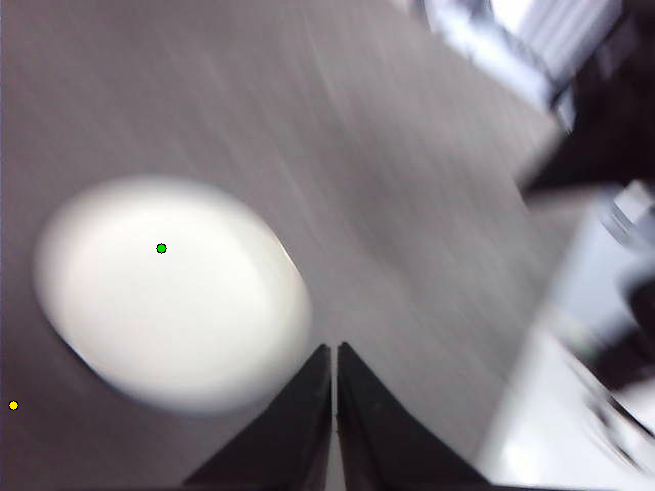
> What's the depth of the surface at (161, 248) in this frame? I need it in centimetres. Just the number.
43.6
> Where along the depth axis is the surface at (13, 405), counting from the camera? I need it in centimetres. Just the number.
32.1
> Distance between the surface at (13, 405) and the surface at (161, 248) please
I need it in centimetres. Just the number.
16.9
